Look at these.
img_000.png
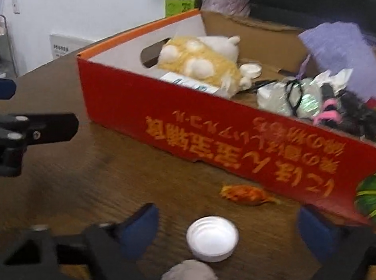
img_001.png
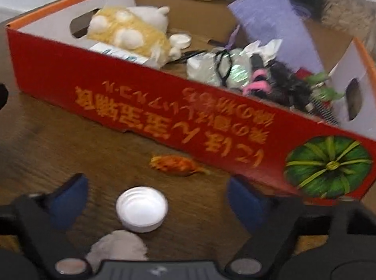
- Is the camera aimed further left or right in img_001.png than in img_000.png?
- Right.
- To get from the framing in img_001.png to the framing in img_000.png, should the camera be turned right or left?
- Left.
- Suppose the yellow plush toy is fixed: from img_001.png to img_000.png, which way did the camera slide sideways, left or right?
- Left.
